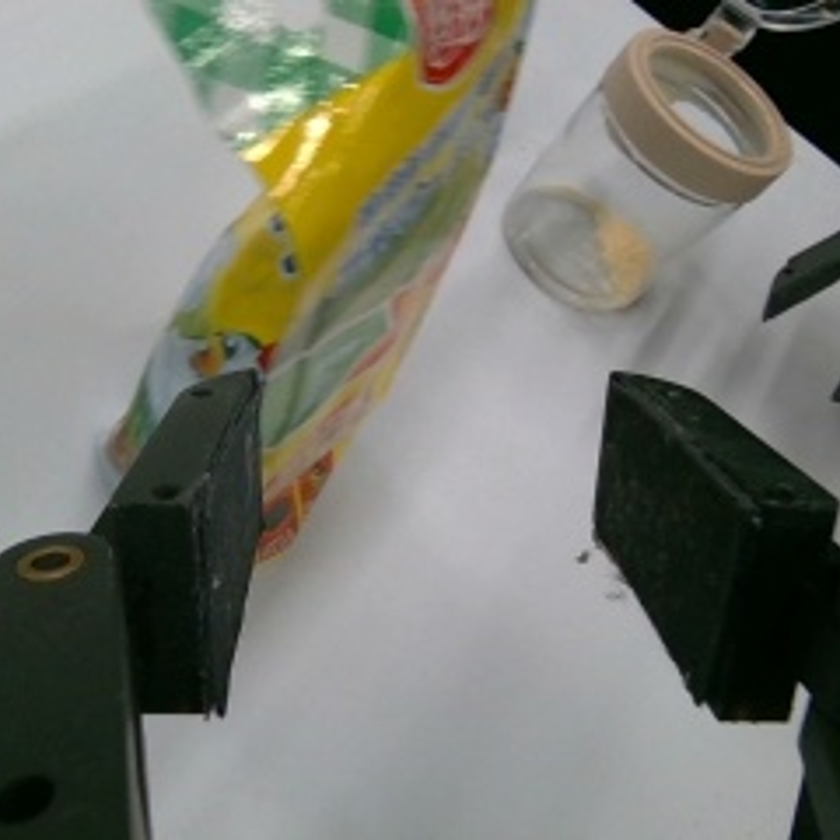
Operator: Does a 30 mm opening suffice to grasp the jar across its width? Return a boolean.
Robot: false
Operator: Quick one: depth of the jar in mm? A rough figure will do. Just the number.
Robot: 281
